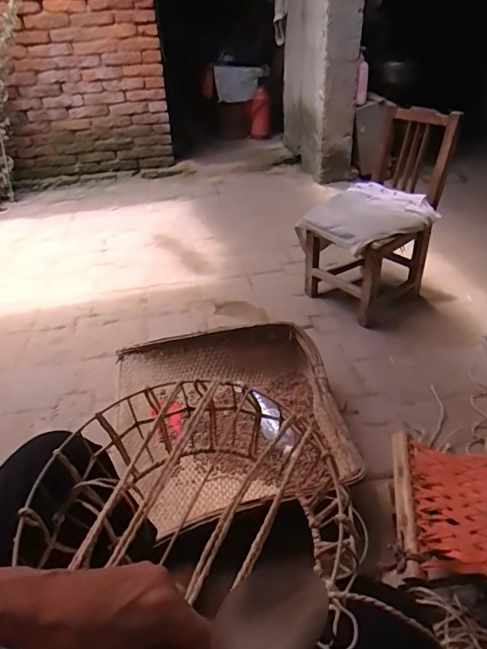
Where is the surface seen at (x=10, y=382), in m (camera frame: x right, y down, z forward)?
(-0.722, 0.181, 1.410)

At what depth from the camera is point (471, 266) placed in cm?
188.8

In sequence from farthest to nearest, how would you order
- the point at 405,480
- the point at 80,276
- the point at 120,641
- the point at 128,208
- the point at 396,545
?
the point at 128,208
the point at 80,276
the point at 405,480
the point at 396,545
the point at 120,641

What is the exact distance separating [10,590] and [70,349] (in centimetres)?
131.7

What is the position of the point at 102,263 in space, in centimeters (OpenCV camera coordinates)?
(-63.8, -27.6, 206.3)

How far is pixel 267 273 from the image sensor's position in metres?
1.96

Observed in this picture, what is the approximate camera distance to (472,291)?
1.72 m

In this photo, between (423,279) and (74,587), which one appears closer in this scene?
(74,587)

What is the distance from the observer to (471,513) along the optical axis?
77.1 cm

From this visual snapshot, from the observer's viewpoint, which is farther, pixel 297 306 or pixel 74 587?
pixel 297 306

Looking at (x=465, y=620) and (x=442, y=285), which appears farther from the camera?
(x=442, y=285)

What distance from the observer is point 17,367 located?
57.88 inches

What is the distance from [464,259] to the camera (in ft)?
6.26

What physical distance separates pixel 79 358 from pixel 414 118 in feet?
4.51

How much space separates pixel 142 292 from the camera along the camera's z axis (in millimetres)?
1875

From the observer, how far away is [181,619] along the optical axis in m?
0.29

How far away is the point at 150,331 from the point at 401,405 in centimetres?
83.7

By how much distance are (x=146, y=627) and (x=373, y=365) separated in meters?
1.19

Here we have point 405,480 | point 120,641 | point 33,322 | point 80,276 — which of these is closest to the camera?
point 120,641

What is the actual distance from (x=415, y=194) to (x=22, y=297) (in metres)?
1.58

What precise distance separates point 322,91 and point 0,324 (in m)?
2.10

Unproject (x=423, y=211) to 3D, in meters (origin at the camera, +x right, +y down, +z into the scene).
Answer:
(0.592, -0.374, 1.503)

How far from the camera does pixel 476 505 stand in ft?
2.58
